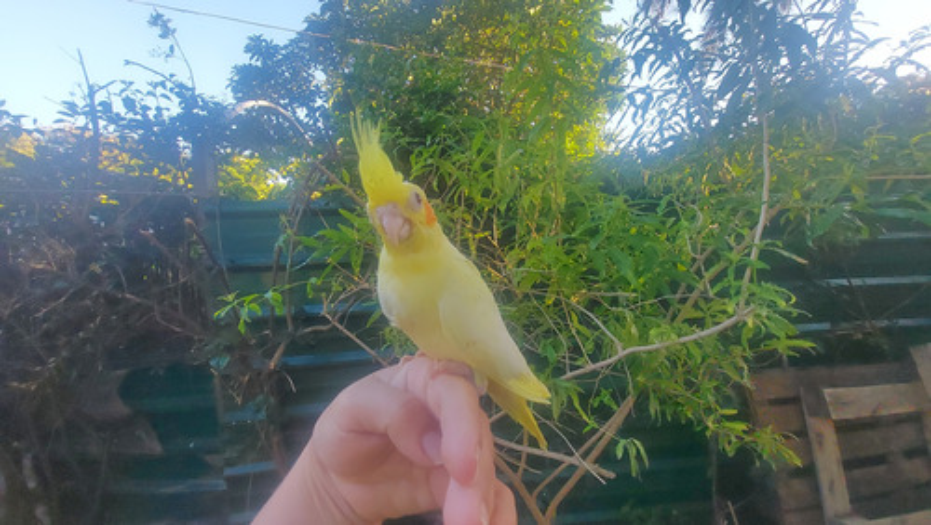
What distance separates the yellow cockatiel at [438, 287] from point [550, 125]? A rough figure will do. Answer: 0.19m.
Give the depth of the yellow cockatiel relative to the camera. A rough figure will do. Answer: 0.37m.
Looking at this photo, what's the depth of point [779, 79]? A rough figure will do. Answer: 0.47m.
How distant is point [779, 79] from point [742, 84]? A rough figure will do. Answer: 0.03m.
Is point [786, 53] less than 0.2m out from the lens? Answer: No.
